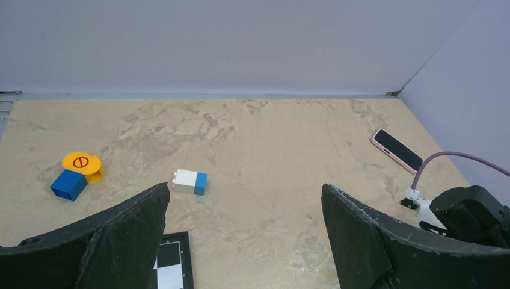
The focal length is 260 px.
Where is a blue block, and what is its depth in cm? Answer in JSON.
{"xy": [68, 186], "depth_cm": 42.4}
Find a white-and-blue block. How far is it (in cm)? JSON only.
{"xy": [190, 180], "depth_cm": 48.6}
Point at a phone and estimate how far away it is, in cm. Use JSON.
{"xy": [385, 141], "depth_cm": 74.0}
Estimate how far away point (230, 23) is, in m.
0.563
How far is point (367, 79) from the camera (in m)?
0.851
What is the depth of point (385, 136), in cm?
75.4
